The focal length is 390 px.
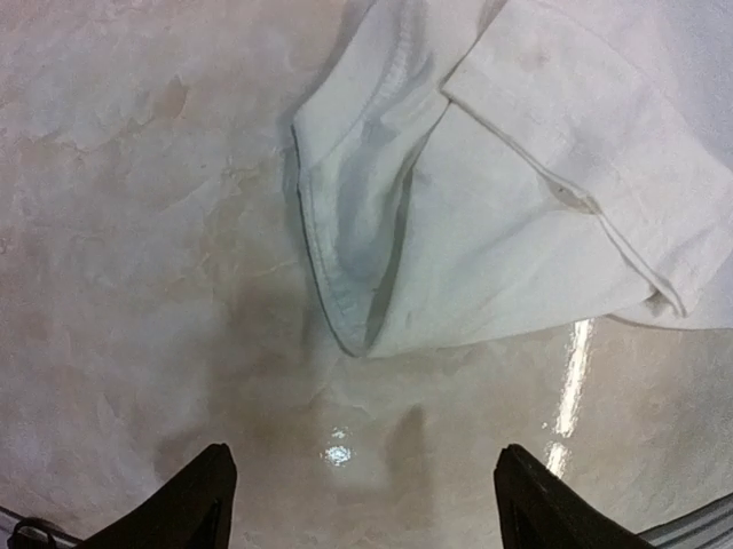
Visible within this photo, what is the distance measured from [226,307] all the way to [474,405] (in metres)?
0.116

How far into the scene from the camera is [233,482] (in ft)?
0.305

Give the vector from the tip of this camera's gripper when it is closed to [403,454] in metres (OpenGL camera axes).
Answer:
(0.018, -0.031, -0.068)

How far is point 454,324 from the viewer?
0.144 meters

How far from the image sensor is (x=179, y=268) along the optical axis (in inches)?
5.86

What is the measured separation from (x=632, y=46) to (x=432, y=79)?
14.0 centimetres

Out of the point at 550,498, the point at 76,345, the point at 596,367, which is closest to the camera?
the point at 550,498

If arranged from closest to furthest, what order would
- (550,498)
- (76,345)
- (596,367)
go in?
(550,498) < (76,345) < (596,367)

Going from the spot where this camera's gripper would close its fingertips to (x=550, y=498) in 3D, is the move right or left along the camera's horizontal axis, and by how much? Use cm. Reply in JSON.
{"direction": "right", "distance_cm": 3.8}

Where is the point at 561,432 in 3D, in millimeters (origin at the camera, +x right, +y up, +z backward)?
(101, -84, -169)

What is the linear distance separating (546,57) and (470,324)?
0.127 metres

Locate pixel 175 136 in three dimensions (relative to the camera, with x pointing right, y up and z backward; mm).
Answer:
(-80, 56, -147)

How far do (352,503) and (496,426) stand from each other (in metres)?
0.077

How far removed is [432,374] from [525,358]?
0.045 metres

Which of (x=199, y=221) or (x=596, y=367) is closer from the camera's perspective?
(x=199, y=221)

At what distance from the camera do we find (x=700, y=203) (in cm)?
15.2

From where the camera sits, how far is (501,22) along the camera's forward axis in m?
0.146

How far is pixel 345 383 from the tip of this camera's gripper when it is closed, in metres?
0.065

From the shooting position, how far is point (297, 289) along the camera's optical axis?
0.154 metres

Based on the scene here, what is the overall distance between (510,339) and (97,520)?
0.770 feet

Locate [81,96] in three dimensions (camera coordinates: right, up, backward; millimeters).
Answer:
(-136, 83, -141)

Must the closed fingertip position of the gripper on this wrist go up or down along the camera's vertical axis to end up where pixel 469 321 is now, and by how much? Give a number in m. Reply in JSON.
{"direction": "up", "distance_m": 0.032}

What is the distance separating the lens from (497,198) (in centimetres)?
15.9

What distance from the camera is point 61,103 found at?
0.458 feet

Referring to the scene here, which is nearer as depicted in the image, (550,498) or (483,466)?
(550,498)

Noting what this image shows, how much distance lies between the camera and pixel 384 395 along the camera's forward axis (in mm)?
159

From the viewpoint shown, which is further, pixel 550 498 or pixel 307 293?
pixel 307 293
